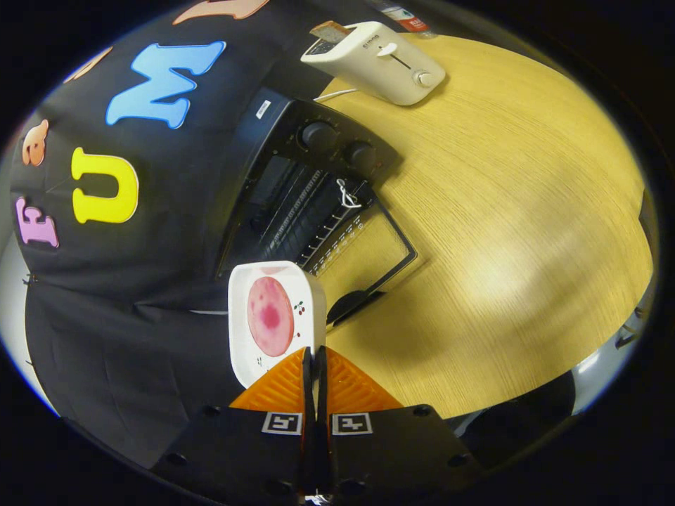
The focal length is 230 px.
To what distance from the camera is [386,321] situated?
29.8cm

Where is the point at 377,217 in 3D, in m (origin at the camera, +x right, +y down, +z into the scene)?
(0.059, -0.060, 0.332)

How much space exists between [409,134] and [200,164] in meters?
0.59

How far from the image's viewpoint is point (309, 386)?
0.09 m

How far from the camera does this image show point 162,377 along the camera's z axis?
614 mm

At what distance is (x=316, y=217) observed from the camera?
37.1cm

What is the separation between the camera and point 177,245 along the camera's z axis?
2.284ft

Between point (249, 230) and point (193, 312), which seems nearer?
point (249, 230)

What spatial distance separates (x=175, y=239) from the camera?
0.68 m

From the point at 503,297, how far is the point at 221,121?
757 mm

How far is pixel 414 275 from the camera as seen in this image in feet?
0.91

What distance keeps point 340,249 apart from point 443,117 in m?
0.30

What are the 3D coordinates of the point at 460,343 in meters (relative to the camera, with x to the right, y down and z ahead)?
(0.139, 0.112, 0.211)

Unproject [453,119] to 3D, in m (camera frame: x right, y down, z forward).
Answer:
(0.166, -0.214, 0.238)

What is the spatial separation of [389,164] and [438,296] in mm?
209

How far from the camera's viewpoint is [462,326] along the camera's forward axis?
0.22 m

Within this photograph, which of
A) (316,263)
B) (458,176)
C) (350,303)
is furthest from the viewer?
(316,263)

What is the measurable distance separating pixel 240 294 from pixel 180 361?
880mm

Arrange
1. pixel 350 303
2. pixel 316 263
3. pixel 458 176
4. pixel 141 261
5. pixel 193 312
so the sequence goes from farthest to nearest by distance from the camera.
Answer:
pixel 193 312
pixel 141 261
pixel 316 263
pixel 350 303
pixel 458 176

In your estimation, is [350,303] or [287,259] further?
[287,259]

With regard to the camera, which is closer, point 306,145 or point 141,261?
point 306,145

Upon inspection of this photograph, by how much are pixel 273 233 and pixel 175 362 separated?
82.7 cm

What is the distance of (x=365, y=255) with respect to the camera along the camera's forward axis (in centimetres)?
34.2
